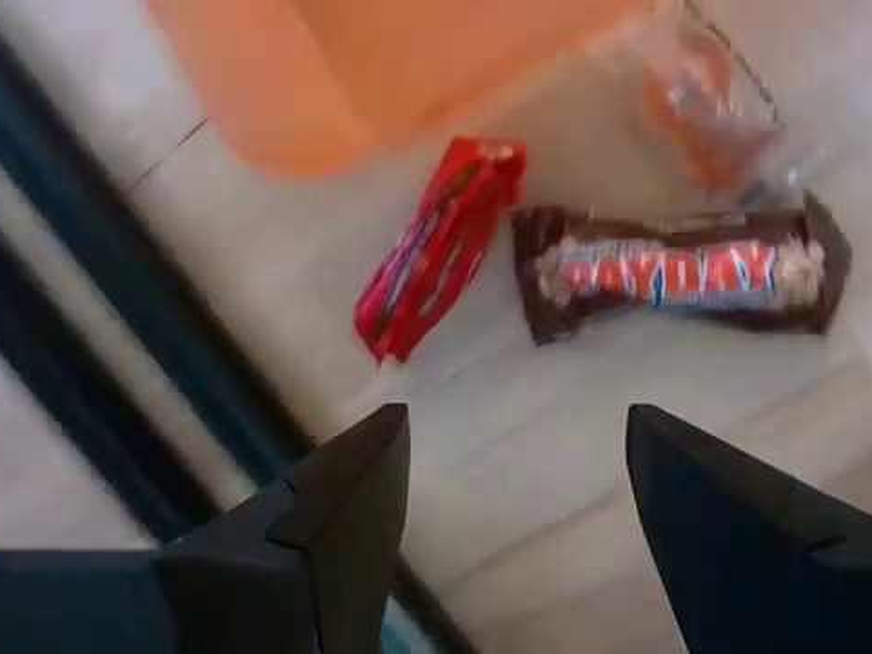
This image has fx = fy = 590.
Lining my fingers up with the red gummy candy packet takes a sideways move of 1 inch to the left.
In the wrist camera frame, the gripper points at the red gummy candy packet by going up.
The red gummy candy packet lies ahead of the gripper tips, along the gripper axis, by 3 inches.
